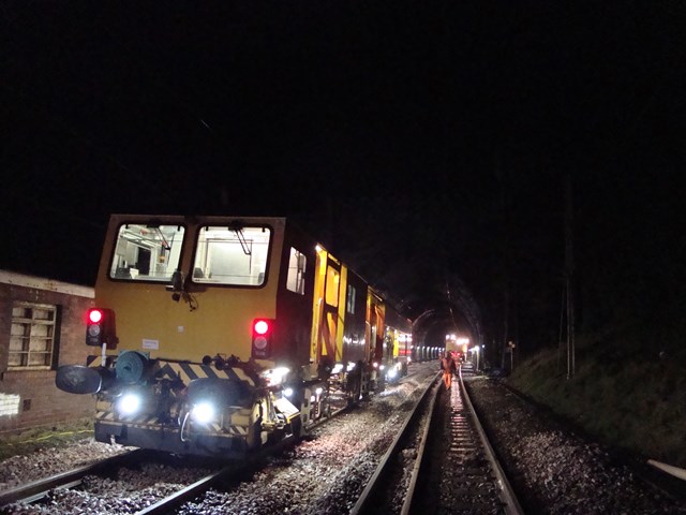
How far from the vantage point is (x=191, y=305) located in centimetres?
754

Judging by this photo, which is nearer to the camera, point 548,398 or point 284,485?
point 284,485

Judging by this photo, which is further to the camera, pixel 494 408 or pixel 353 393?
pixel 494 408

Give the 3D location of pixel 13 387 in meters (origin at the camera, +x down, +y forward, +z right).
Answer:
(2.26, 9.71, -5.73)

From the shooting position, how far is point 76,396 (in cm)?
1138

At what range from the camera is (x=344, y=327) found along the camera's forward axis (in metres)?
12.2

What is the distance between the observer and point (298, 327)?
8.41m

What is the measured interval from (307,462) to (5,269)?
598 centimetres

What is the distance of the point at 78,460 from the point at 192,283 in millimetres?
2949

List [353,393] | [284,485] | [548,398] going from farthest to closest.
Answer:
[548,398], [353,393], [284,485]

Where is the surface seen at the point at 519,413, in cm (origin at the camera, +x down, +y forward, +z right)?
(447, 1600, 505)

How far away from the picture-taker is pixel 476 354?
62531 millimetres

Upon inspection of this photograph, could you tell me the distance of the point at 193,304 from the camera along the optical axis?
7539 millimetres

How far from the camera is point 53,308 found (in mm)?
10898

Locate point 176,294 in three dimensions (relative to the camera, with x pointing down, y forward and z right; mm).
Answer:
(500, 7555, -2255)

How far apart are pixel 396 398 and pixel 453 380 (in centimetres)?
1688

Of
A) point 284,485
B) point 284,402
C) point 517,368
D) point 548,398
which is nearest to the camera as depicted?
point 284,485

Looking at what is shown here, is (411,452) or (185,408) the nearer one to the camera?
(185,408)

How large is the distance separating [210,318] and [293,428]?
308cm

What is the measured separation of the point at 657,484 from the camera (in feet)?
24.3

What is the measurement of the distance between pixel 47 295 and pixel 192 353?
188 inches

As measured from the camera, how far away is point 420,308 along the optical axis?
61.0m

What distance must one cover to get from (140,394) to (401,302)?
4296 centimetres
